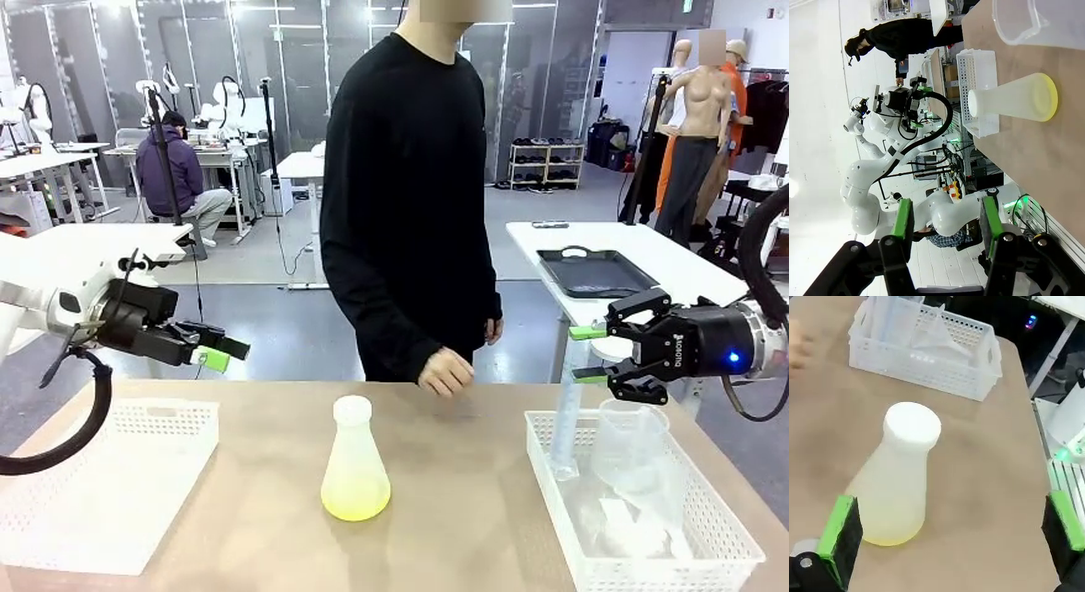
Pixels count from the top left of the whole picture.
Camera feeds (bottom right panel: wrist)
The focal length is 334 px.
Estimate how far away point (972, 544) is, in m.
0.410
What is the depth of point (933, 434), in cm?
29.3
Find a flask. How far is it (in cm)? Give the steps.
Position in the image: (894, 481)
Edges: (861, 467), (927, 479)
Apparent size = √((927 − 861)² + (479 − 467)²) = 67 px
Physical size ≈ 6.9 cm
Depth = focal length × physical size ÷ apparent size = 334 × 6.9 ÷ 67 = 34.4 cm
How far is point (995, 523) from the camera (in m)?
0.445
